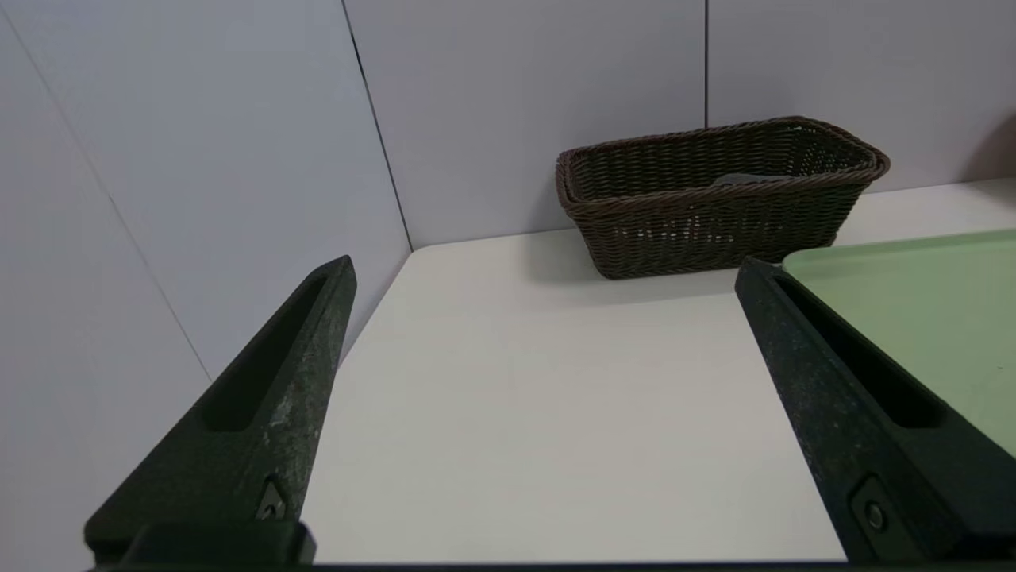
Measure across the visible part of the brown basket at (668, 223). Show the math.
Physical span ≈ 26.6 cm
Edge pixels: (572, 218), (881, 175)
Span in the image = √((881 − 572)² + (218 − 175)²) = 312 px
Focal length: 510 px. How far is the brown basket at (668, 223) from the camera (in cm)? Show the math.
Depth = focal length × physical span ÷ span in the image = 510 × 26.6 ÷ 312 = 43.5 cm
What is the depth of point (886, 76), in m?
0.564
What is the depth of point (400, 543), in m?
0.306
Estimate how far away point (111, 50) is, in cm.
29.4
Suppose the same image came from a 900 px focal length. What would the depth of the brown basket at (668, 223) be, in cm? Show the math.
Depth = focal length × physical span ÷ span in the image = 900 × 26.6 ÷ 312 = 76.7 cm
